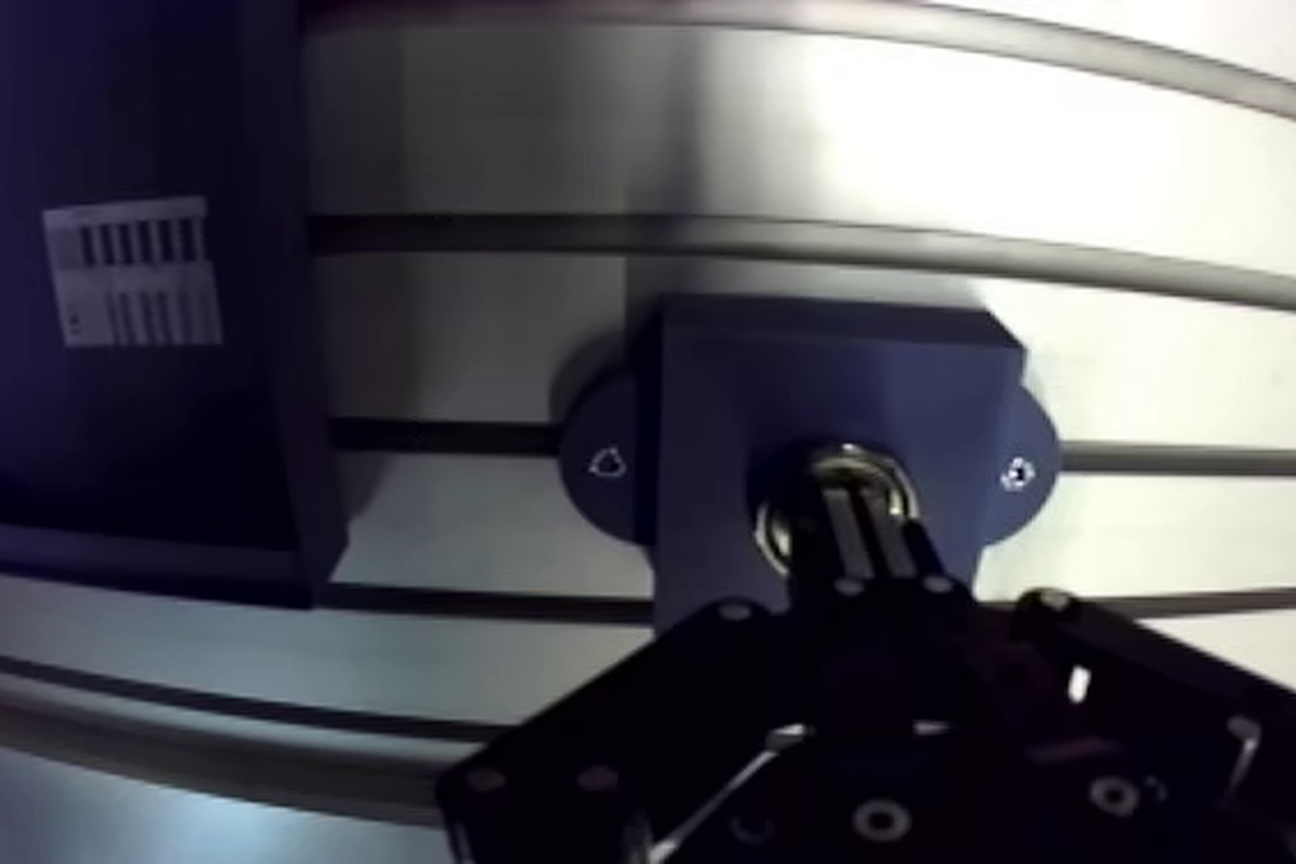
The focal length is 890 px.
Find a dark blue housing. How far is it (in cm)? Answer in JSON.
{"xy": [842, 368], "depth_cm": 17.2}
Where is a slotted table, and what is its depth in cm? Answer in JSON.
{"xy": [1244, 276], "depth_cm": 19.3}
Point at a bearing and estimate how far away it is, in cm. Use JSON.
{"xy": [784, 511], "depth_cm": 18.1}
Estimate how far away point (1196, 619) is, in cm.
23.9
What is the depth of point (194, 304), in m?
0.179
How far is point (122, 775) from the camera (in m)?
0.248
